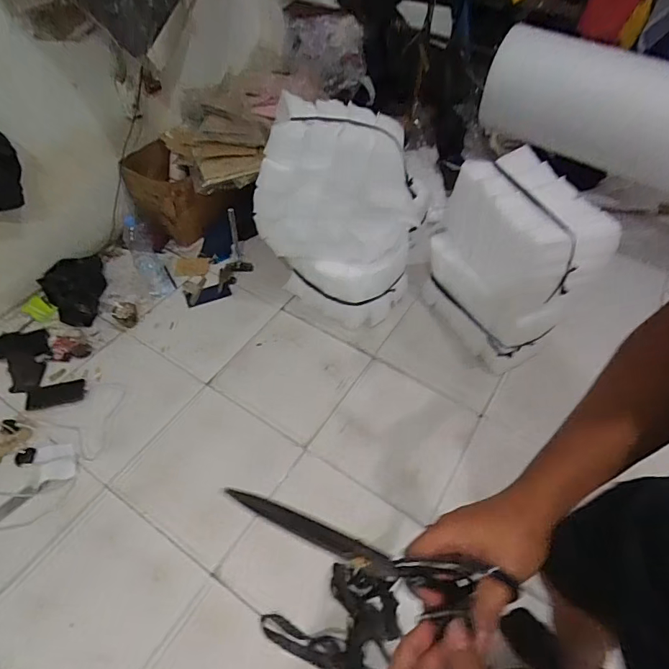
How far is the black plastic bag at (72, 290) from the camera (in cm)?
160.0
